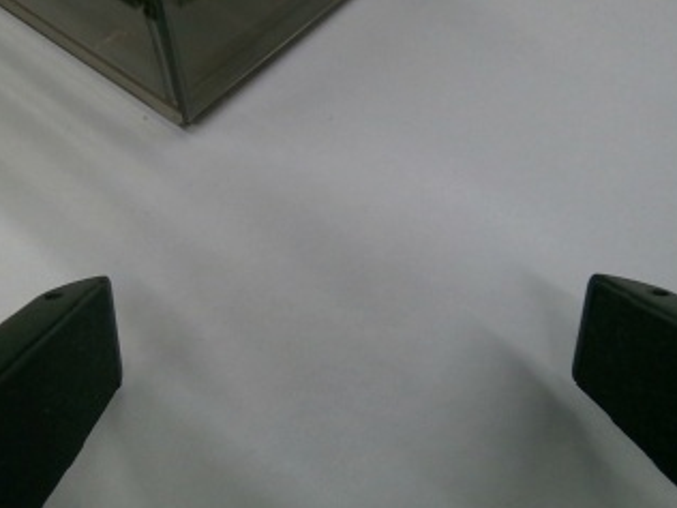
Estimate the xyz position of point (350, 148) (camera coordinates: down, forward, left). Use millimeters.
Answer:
(-30, 132, -3)

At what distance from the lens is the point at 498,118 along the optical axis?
143 millimetres

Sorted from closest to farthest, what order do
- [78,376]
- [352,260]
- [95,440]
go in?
[78,376] < [95,440] < [352,260]

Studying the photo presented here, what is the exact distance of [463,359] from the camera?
0.108 metres

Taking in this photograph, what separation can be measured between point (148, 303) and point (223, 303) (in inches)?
0.68

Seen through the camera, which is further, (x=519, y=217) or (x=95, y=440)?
(x=519, y=217)

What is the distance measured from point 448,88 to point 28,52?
130mm

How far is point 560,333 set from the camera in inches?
4.47

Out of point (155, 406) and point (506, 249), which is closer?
point (155, 406)

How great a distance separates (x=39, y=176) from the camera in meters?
0.117

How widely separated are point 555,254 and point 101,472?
0.382 feet

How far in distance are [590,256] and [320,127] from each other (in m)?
0.080

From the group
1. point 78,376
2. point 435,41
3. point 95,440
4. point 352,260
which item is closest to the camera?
point 78,376

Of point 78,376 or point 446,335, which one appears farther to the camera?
point 446,335

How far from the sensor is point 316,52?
5.85 inches

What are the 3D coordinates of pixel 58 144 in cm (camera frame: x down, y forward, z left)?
(-3.0, 12.2, 7.7)

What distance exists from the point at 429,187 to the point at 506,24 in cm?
7.8

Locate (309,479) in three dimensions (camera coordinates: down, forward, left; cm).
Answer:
(4.5, 9.2, 0.6)

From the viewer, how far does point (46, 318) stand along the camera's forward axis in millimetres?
63

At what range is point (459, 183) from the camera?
130 mm

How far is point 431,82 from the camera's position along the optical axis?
5.81 inches

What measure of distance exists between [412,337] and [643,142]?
0.098m

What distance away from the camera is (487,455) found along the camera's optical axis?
0.099m
